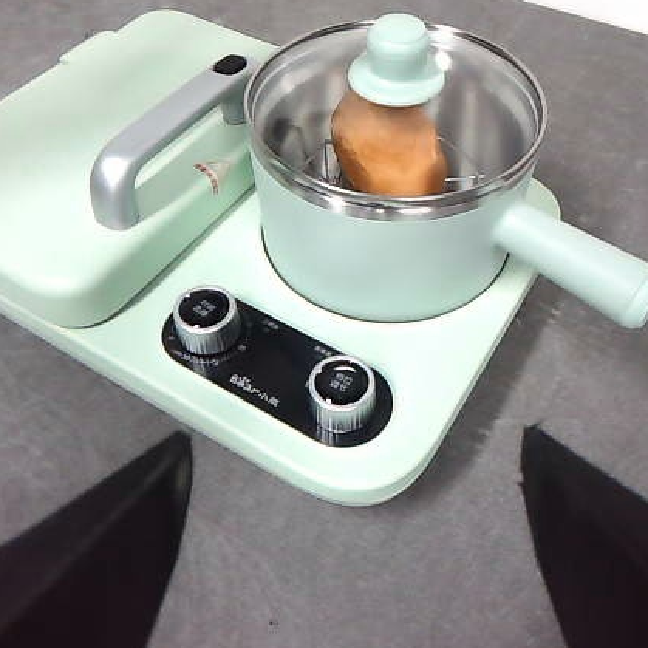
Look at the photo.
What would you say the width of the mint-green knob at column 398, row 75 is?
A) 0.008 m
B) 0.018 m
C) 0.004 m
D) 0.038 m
D) 0.038 m
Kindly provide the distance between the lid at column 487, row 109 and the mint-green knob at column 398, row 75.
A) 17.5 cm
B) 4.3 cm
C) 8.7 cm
C) 8.7 cm
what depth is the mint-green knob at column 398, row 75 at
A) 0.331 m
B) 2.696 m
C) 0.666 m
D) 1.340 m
A) 0.331 m
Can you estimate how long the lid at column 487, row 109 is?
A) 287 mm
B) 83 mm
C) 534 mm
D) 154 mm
D) 154 mm
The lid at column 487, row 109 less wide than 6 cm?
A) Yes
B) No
B) No
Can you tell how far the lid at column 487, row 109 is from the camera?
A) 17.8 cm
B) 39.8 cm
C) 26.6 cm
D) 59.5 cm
B) 39.8 cm
